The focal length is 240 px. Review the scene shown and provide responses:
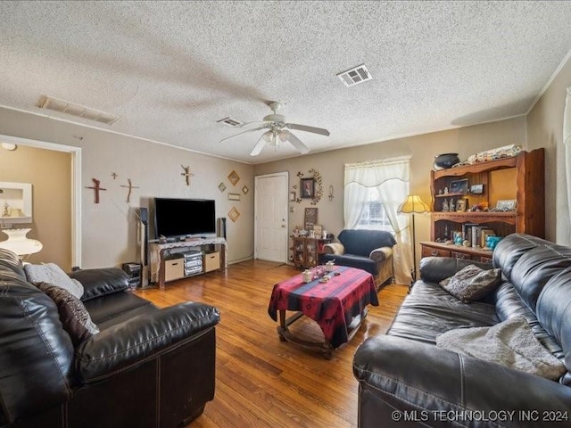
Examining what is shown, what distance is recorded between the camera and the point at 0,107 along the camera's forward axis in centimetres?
277

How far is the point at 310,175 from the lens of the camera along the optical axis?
16.7ft

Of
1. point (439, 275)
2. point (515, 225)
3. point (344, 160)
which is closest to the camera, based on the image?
point (439, 275)

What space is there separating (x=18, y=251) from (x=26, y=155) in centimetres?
253

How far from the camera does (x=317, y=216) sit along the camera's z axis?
4.99 metres

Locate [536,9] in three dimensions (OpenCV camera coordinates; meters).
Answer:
(1.49, -1.21, 1.44)

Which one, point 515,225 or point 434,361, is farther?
point 515,225

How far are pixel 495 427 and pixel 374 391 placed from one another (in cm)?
34

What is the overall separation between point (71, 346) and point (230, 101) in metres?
2.42

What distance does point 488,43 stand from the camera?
5.66ft

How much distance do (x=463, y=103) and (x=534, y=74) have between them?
0.61 meters

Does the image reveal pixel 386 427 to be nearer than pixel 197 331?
Yes

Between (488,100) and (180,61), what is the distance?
3102 millimetres

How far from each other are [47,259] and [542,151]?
269 inches

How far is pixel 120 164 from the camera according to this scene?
378 cm

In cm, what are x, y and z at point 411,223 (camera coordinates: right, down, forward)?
(202, 15, 390)

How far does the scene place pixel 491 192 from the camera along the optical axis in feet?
10.6

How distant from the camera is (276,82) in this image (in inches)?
88.3

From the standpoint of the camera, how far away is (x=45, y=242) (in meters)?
3.93

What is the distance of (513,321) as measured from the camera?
117 centimetres

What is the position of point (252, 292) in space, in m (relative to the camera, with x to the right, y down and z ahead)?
(-0.49, 1.15, 3.53)

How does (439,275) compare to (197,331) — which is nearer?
(197,331)

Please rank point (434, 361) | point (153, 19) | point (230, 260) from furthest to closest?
point (230, 260) → point (153, 19) → point (434, 361)
